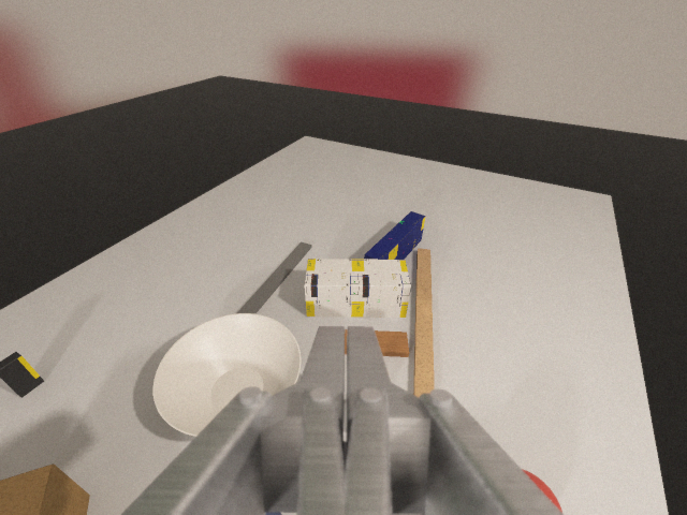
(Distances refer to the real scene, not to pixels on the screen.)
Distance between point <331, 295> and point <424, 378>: 15.7 centimeters
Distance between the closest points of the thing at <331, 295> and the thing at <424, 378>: 1.3 centimeters
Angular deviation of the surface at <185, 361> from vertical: 43 degrees
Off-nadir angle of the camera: 52 degrees
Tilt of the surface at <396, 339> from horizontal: 0 degrees
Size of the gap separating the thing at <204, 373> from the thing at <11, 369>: 15.5 centimeters
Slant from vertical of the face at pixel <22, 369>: 0 degrees
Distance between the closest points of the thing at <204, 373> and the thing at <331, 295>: 5.9 centimeters
